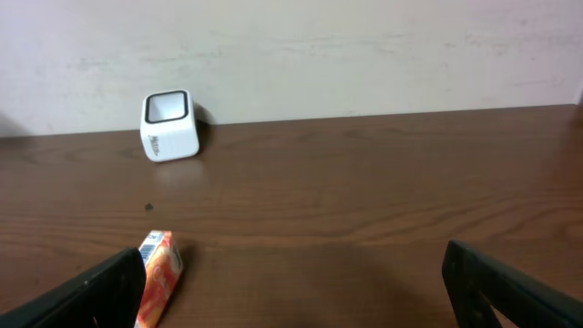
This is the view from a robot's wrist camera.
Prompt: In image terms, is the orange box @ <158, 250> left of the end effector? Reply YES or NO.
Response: YES

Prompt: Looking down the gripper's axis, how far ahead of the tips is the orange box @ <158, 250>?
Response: 0.13 meters more.

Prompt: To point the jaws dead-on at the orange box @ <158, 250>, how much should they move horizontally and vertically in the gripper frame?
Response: The gripper should go 0.11 meters left and 0.10 meters down.

